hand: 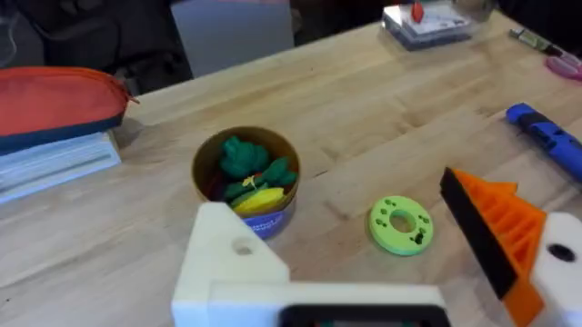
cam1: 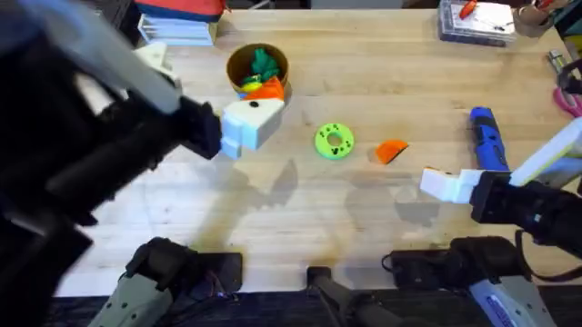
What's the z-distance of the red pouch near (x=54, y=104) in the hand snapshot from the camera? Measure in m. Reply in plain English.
Estimated at 0.451 metres.
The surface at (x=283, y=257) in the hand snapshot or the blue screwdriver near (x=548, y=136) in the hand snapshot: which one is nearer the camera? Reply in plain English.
The nearer one is the surface at (x=283, y=257) in the hand snapshot.
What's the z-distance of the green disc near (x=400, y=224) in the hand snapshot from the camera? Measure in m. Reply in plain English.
Roughly 0.487 metres from the viewpoint.
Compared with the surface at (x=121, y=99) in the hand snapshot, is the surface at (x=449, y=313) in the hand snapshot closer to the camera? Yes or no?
yes
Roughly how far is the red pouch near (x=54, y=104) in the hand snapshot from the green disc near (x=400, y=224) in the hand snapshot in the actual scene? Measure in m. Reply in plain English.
~0.513 metres
